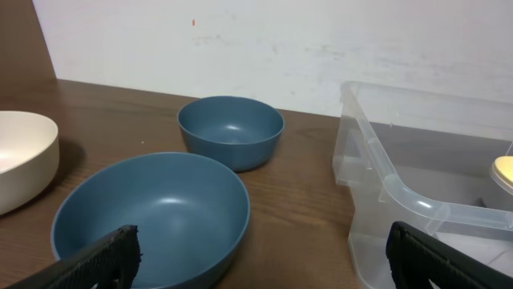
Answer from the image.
Q1. what sideways move puts the gripper in line with the container located at column 422, row 140?
A1. right by 26.7 cm

Q2. Please say distance from gripper finger tip until the white bowl located at column 29, row 132.
A2. approximately 40.1 cm

Q3. Suppose you drive the end effector forward by 70 cm. Would you still come up short of the container located at column 422, row 140? Yes or no?
A3. no

